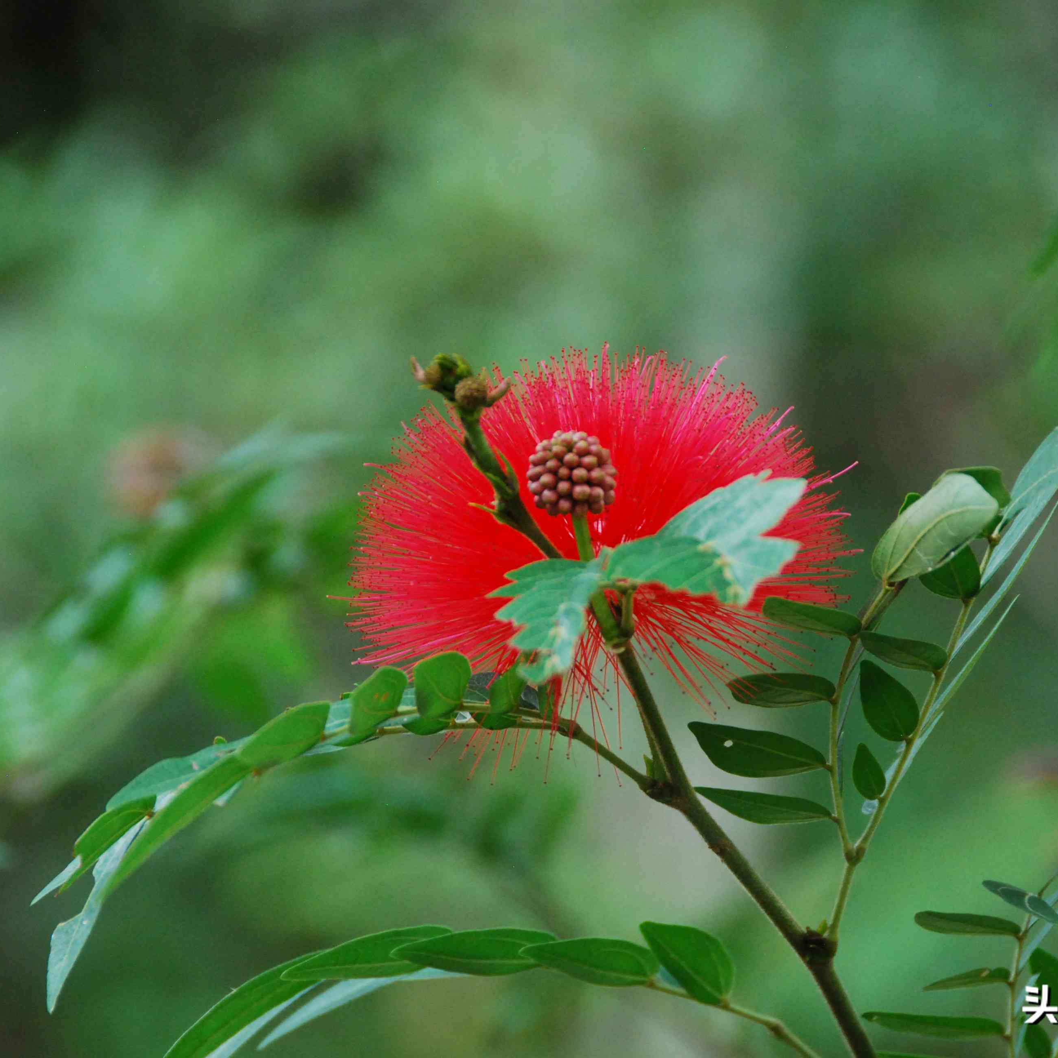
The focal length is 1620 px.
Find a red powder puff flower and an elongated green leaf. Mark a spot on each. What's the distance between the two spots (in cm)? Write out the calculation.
Red powder puff flower: pixel (656, 483), depth ≈ 23.3 cm
Elongated green leaf: pixel (341, 998), depth ≈ 22.0 cm
Difference across the image ≈ 8.3 cm
Depth difference = 23.3 − 22.0 = 1.3 cm
Distance = √(difference across the image² + depth difference²) = √(8.3² + 1.3²) = 8.4 cm
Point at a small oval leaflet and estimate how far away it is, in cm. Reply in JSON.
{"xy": [597, 960], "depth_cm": 21.8}
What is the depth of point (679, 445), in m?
0.231
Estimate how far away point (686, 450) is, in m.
0.231
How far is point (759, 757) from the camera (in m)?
0.231
